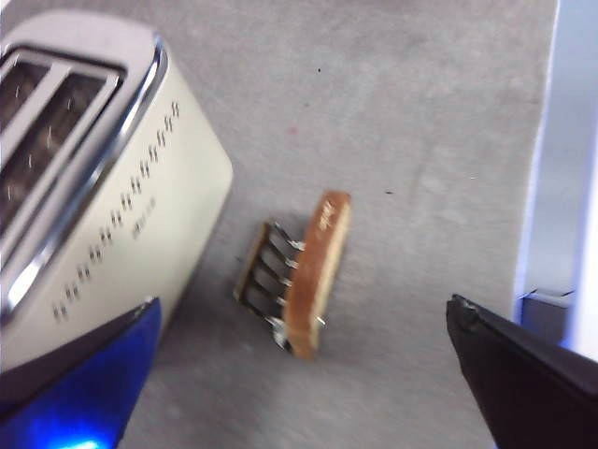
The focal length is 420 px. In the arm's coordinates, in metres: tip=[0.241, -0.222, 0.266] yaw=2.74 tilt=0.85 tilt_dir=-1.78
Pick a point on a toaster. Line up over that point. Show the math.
Toaster: pixel (117, 172)
Where the gripper would land: (372, 393)
Offset right in the image ≈ -0.144 m
Offset up in the image ≈ 0.125 m
Image right, in the arm's axes = (cos(yaw), sin(yaw)) = (cos(2.74), sin(2.74)) = (-0.920, 0.391)
Image up, in the arm's axes = (-sin(yaw), cos(yaw)) = (-0.391, -0.920)
Move = offset right · image right + offset up · image up = -0.144 · (-0.920, 0.391) + 0.125 · (-0.391, -0.920) = (0.084, -0.171) m
Target = tip + move = (0.241, -0.222) + (0.084, -0.171) = (0.325, -0.393) m
Distance to move = √(0.084² + (-0.171)²) = 0.191 m
Lined up before the move (within 0.02 m)? 0.191 ≥ 0.02, so no
